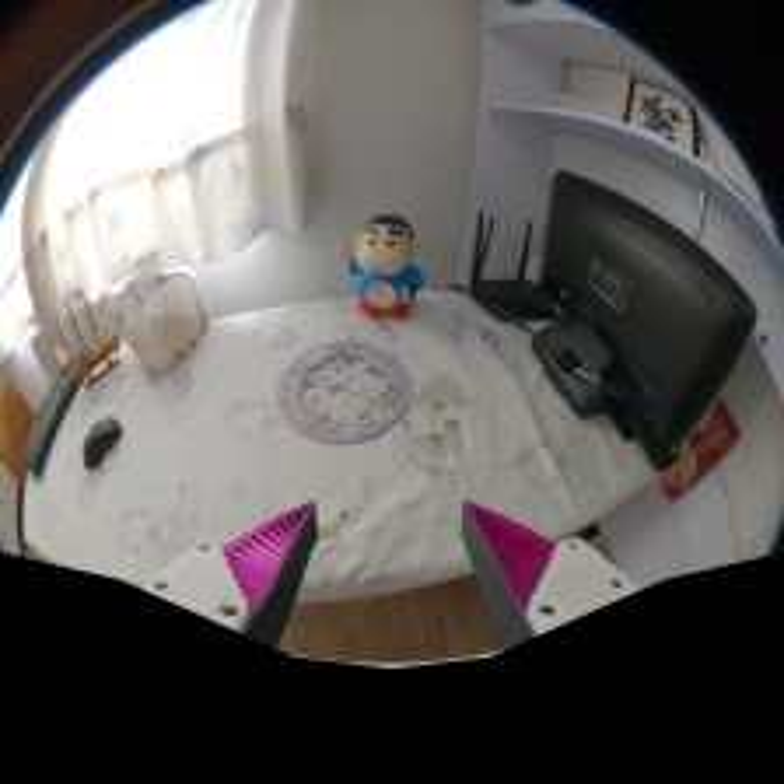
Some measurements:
[request] Which has the lower depth value, the white tabletop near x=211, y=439 or the round patterned mat?
[reply] white tabletop
[request] Planning a pinch grasp: is the round patterned mat narrower than the 6 inches finger gap?
[reply] no
[request] Let me know the depth of the cartoon figurine. Report lengths in inches. Round it. Leave out the unit.
[reply] 21
